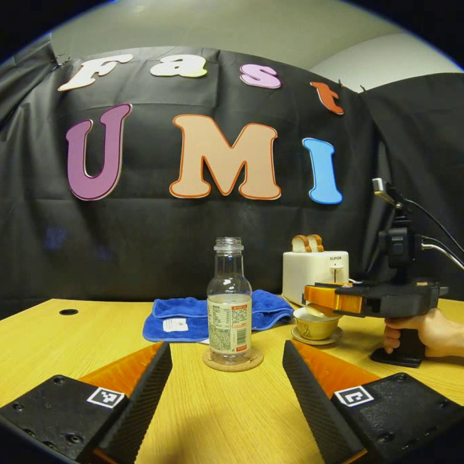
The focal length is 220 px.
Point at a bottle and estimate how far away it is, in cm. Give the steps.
Position in the image: (228, 291)
Edges: (207, 301), (251, 301)
Size in pixels = 251 - 207 = 44 px
True size ~ 5.5 cm
Depth = focal length * true size / size in pixels = 220 * 5.5 / 44 = 27.5 cm
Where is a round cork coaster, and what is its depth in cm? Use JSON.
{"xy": [256, 355], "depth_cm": 29.2}
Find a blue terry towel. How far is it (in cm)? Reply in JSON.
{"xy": [177, 323], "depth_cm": 41.8}
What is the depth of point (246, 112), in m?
0.60
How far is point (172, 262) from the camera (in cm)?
60.4
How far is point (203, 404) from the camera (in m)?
0.18
